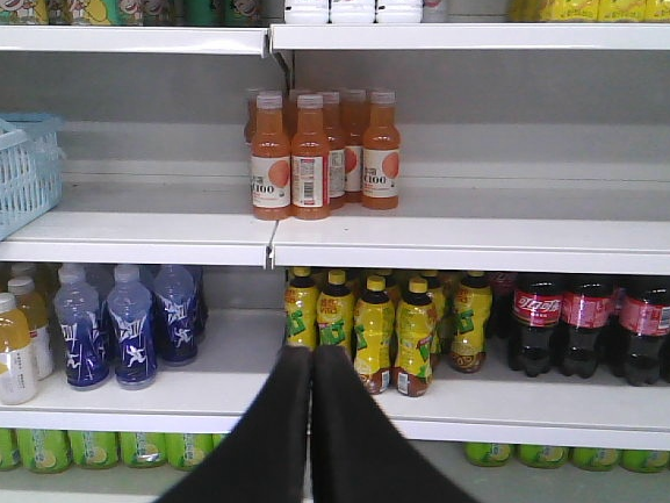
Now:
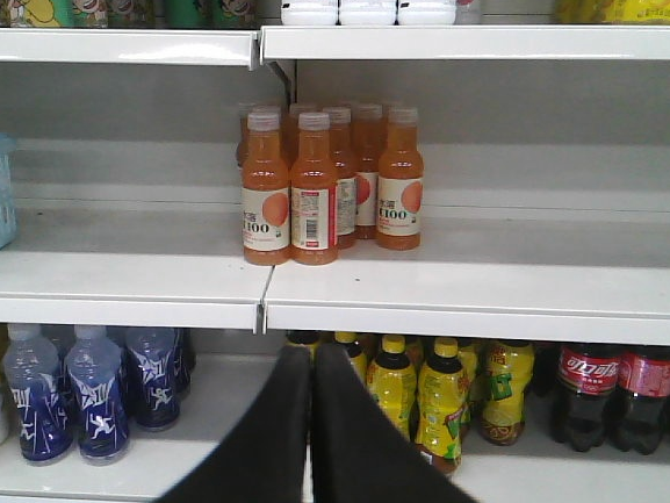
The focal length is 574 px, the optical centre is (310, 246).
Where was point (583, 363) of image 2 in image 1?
[531, 300]
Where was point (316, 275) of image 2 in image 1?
[313, 227]
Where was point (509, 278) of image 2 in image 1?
[468, 227]
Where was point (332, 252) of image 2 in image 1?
[326, 210]
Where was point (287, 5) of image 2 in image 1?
[289, 7]
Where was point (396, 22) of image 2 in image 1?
[375, 21]
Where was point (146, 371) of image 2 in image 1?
[171, 313]
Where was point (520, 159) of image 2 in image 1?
[482, 136]
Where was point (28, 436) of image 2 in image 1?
[74, 365]
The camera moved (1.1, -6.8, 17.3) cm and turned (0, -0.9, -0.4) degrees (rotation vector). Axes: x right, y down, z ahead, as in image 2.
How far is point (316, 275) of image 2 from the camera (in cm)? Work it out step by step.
Same point in image 1: (313, 227)
Lens distortion: small
Corrected for the turn = (313, 227) rotated by (0, 0.9, 0.4) degrees = (322, 227)
Parallax in y = 227 - 275 = -48 px
Pixels from centre = 227 - 246 = -19 px
Depth = (focal length × move down - pixels from centre × move ahead) / parallax = (574 × (-6.8) - (-19) × 17.3) / (-48) = (-3903.2 - (-328.7)) / (-48) = -3574.5 / (-48) = 74.5 cm
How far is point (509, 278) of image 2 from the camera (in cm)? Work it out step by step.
Same point in image 1: (468, 227)
Lens distortion: small
Corrected for the turn = (468, 227) rotated by (0, 0.9, 0.4) degrees = (478, 228)
Parallax in y = 228 - 278 = -50 px
Pixels from centre = 228 - 246 = -18 px
Depth = (focal length × move down - pixels from centre × move ahead) / parallax = (574 × (-6.8) - (-18) × 17.3) / (-50) = (-3903.2 - (-311.4)) / (-50) = -3591.8 / (-50) = 71.8 cm
